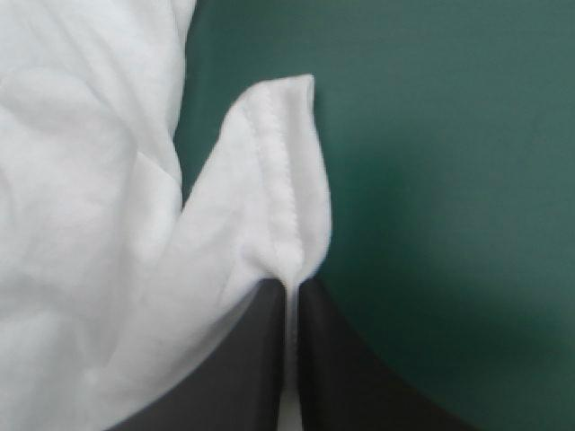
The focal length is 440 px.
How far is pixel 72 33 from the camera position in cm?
12.9

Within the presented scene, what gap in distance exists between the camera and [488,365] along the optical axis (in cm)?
11.5

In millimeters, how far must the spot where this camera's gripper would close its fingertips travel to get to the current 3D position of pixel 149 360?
42

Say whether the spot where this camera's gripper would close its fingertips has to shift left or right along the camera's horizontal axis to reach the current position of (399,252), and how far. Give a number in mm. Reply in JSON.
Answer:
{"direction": "right", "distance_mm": 28}

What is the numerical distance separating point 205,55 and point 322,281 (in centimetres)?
7.1

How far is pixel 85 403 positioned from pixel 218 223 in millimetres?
66

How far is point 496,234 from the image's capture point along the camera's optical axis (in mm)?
113

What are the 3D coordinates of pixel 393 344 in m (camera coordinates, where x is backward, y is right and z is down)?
(-0.119, 0.028, 0.040)

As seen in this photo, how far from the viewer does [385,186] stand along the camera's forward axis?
117 mm

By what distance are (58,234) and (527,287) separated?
126 mm

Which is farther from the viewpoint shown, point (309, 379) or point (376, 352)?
point (376, 352)

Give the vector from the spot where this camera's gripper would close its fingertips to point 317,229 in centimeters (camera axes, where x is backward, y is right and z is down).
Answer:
(0.5, 0.7, -2.3)

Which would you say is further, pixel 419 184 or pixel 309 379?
pixel 419 184

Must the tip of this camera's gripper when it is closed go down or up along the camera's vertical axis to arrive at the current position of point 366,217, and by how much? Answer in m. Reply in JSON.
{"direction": "up", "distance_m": 0.026}

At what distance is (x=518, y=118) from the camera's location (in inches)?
4.34

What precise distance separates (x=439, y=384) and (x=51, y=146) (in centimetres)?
12.6

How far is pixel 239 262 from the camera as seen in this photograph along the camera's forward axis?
0.399 ft

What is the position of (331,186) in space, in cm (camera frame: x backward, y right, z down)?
(-12.0, 1.2, -0.2)

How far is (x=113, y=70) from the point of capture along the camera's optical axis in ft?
0.416

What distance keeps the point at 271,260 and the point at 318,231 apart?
15mm

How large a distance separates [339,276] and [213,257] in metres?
0.035

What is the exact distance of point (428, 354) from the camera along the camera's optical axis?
0.118 meters

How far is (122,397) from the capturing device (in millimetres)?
127

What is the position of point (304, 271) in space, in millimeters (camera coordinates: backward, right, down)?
(-117, 5, 20)

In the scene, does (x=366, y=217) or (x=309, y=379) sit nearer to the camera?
(x=309, y=379)
